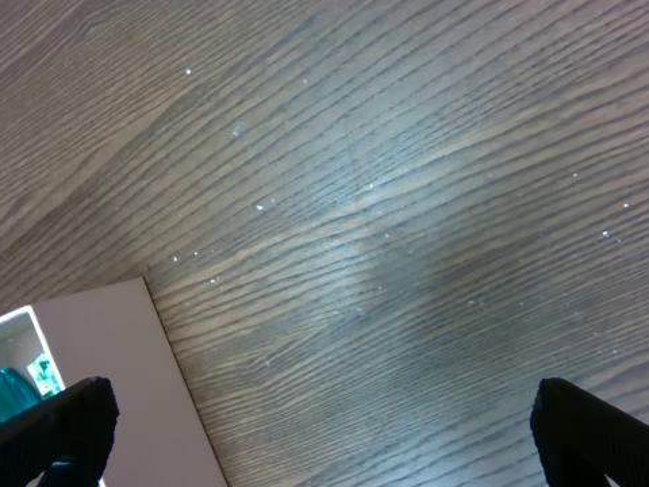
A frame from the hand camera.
distance from camera to the spot at pixel (275, 388)?
A) 0.186 m B) 0.533 m C) 0.315 m
-> C)
distance from camera to the spot at pixel (534, 461)?
A) 0.283 m B) 0.151 m
-> A)
distance from camera to the spot at pixel (383, 202)?
A) 0.290 m B) 0.195 m
-> A)
distance from camera to the spot at pixel (549, 154)?
A) 0.269 m B) 0.137 m
-> A)
distance from camera to the spot at pixel (446, 23)?
A) 0.275 m B) 0.094 m C) 0.161 m D) 0.469 m
-> A)
distance from camera to the spot at pixel (625, 256)?
A) 0.534 m B) 0.264 m
-> B)
